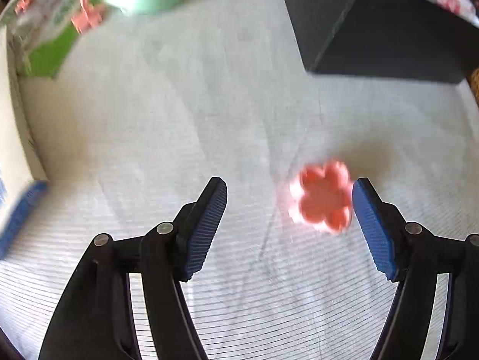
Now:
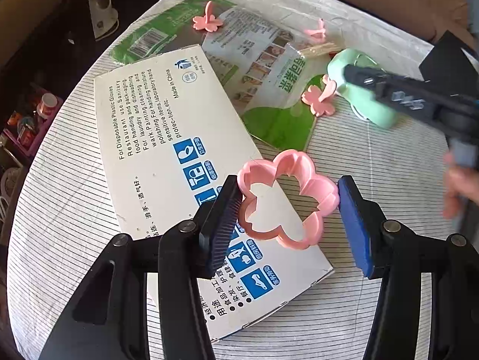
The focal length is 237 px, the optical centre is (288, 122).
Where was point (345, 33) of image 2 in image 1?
out of view
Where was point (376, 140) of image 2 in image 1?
[141, 29]
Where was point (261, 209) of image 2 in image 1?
[3, 133]
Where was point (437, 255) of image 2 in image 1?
on the gripper
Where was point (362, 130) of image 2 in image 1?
[127, 26]
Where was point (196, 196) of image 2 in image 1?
out of view
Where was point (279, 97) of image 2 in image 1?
[51, 33]
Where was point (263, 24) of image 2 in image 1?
out of view
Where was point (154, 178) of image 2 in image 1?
out of view
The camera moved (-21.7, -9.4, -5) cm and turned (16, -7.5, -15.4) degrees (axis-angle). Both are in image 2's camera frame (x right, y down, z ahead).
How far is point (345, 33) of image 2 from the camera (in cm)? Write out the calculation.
Match in image 1: out of view, so can't triangulate
Depth by eye ≈ 44.0 cm
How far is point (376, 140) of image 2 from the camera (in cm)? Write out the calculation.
Match in image 1: (141, 29)
Lens distortion: too large to triangulate
Depth by eye ≈ 29.2 cm
